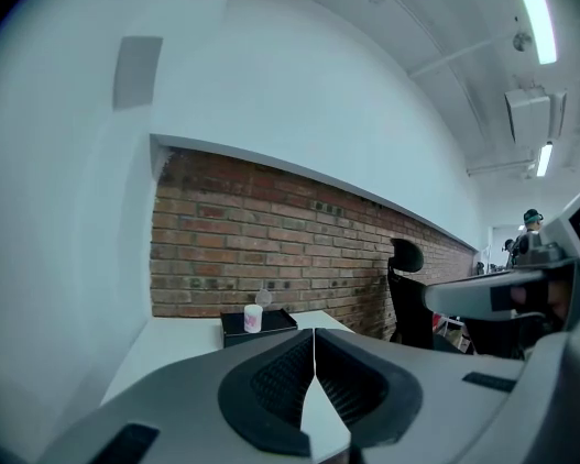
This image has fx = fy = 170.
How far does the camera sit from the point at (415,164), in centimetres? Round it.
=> Approximately 104 centimetres
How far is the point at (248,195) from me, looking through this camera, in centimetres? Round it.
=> Approximately 71 centimetres
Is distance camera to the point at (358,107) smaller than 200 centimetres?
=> Yes
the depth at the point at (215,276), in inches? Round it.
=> Approximately 25 inches
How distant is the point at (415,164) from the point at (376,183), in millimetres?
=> Approximately 588 millimetres
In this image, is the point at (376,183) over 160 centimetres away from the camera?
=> No
